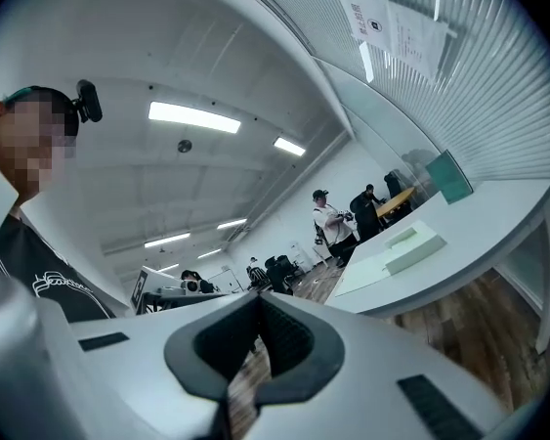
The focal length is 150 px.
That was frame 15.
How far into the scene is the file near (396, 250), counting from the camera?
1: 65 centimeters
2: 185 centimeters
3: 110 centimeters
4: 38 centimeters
1
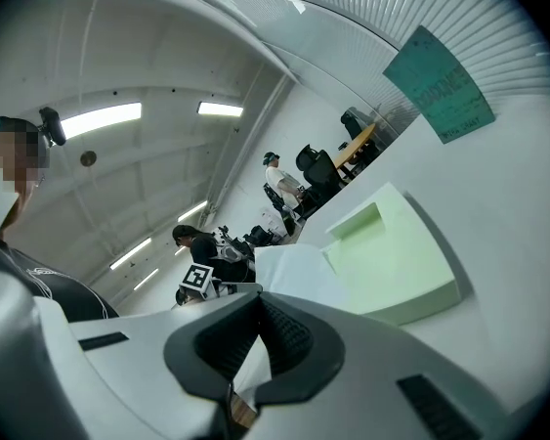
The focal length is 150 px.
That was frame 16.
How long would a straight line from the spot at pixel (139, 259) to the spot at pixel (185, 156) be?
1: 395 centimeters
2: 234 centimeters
1
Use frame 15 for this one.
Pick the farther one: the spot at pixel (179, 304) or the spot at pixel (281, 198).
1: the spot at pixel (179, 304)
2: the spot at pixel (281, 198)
2
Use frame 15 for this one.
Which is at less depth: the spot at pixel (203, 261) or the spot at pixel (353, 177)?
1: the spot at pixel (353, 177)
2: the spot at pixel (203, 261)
1
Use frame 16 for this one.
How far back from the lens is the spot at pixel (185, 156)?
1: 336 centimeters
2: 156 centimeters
1
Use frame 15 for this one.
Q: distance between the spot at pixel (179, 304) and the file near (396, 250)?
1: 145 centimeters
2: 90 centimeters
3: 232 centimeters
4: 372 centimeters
2
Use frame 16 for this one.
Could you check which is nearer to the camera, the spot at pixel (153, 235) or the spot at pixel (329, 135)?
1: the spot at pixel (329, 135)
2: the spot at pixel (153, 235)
1
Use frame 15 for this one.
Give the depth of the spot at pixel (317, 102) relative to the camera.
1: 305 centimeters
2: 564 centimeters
1
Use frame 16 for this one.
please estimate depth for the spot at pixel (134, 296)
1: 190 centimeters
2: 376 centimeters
2
